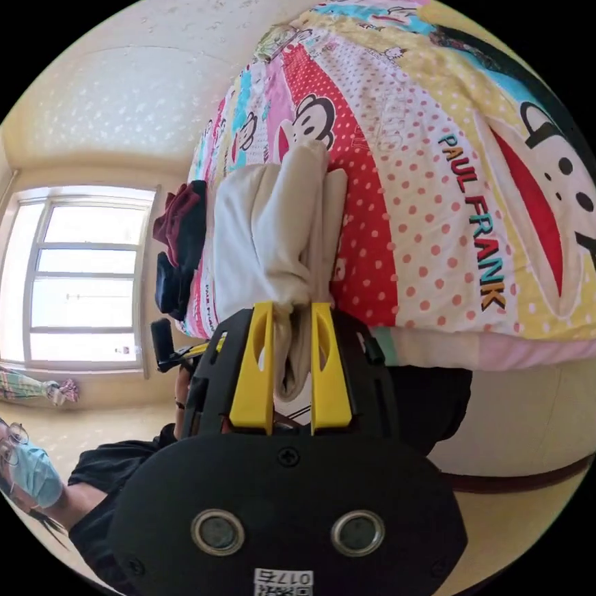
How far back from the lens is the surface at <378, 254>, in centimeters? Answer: 17.2
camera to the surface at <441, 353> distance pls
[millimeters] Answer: 141
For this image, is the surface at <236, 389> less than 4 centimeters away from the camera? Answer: no
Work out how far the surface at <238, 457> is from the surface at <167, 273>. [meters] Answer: 0.945
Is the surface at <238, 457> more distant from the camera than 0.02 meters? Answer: yes
